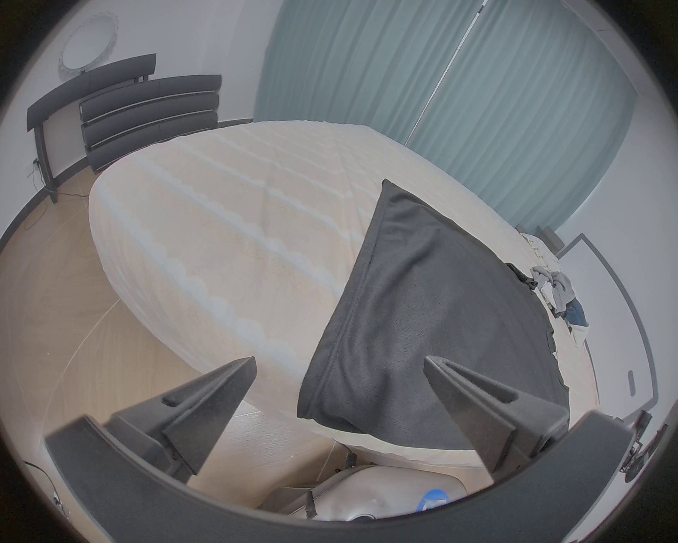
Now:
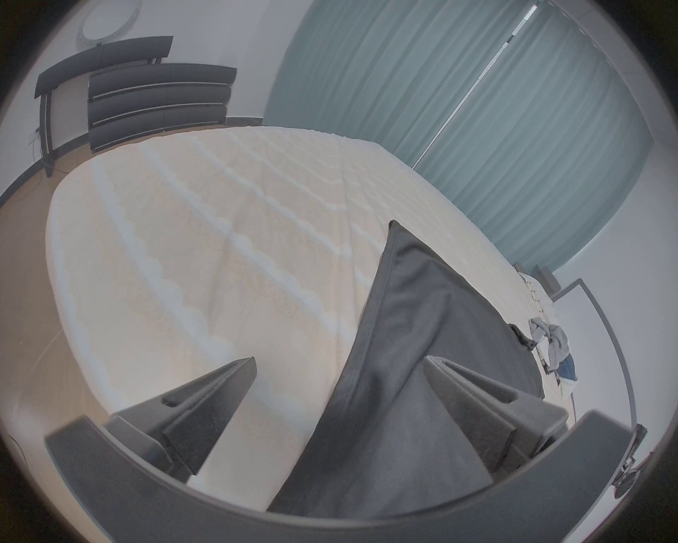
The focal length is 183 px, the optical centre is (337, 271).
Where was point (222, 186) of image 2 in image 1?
[249, 162]
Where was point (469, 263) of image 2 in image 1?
[460, 216]
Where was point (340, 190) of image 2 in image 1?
[338, 161]
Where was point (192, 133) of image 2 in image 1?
[209, 130]
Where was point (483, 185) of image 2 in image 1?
[474, 152]
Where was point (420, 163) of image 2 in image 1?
[411, 140]
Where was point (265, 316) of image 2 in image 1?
[298, 227]
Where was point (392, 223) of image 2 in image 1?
[384, 181]
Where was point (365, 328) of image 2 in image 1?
[369, 238]
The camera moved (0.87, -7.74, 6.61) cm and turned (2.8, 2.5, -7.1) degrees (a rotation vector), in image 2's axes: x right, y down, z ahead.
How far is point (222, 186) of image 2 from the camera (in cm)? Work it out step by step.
In image 1: (249, 162)
Lens distortion: too large to triangulate
Estimated depth ≈ 18.9 cm
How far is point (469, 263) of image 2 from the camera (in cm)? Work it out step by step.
In image 1: (460, 216)
Lens distortion: too large to triangulate
Estimated depth ≈ 44.4 cm
